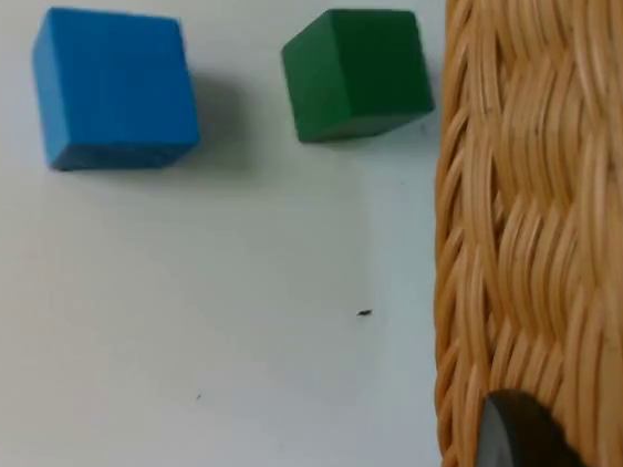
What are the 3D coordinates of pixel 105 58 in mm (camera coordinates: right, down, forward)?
(-79, -68, 264)

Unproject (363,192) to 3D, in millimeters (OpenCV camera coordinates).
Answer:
(28, -23, 371)

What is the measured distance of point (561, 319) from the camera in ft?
0.301

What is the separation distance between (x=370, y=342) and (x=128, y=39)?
191mm

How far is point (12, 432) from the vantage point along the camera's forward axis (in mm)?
272

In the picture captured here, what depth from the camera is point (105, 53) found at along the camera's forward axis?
10.41 inches

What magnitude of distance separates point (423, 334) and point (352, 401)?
0.058m

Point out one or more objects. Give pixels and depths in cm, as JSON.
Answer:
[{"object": "blue cube", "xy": [114, 87], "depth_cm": 26.3}, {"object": "green cube", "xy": [357, 72], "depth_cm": 31.7}]

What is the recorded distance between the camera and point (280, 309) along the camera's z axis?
13.23 inches

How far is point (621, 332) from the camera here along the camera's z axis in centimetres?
7.7

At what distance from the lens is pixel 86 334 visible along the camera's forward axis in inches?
11.45

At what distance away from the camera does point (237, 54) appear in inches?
13.67

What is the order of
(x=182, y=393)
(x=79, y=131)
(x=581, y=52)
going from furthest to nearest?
(x=182, y=393) → (x=79, y=131) → (x=581, y=52)

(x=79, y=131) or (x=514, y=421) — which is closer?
(x=514, y=421)

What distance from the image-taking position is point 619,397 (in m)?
0.078

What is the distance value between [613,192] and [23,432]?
25.9 centimetres

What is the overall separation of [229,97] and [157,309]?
11.1 cm
